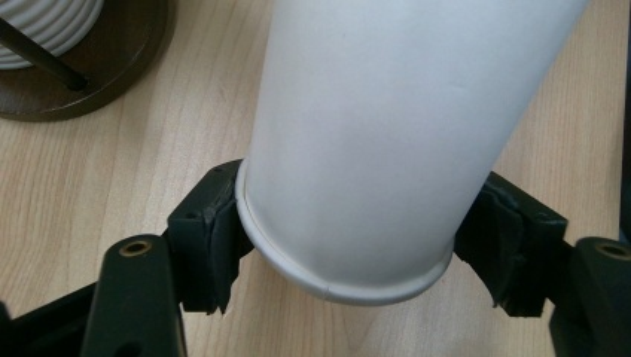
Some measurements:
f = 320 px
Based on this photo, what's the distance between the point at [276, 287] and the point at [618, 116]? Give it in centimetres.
~20 centimetres
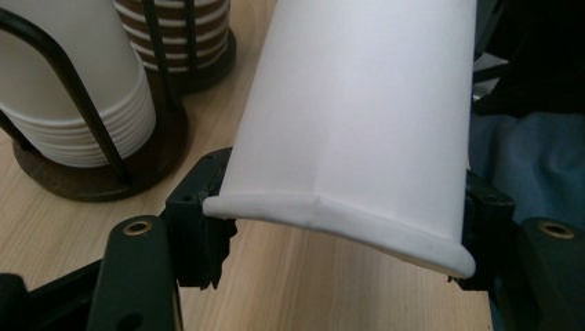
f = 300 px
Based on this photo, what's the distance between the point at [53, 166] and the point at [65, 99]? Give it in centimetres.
~7 centimetres
